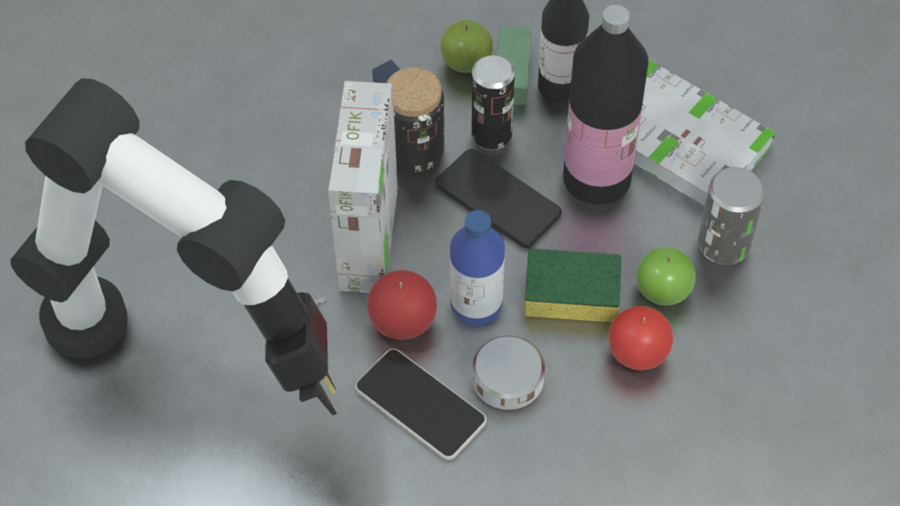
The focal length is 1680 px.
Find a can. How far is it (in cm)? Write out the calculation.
Position in the image: (508, 372)
Edge pixels: (506, 409), (510, 336)
Span in pixels = sqrt((510 - 506)**2 + (409 - 336)**2) = 73 px
Physical span ~ 8.8 cm
Distance = focal length * physical span / span in pixels = 1680 * 8.8 / 73 = 202.5 cm
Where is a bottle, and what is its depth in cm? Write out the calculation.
Position in the image: (605, 110)
Edge pixels: (569, 99), (641, 109)
Span in pixels = sqrt((641 - 569)**2 + (109 - 99)**2) = 73 px
Physical span ~ 8.6 cm
Distance = focal length * physical span / span in pixels = 1680 * 8.6 / 73 = 197.9 cm
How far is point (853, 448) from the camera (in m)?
1.941
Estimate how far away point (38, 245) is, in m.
1.856
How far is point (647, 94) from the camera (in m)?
2.192
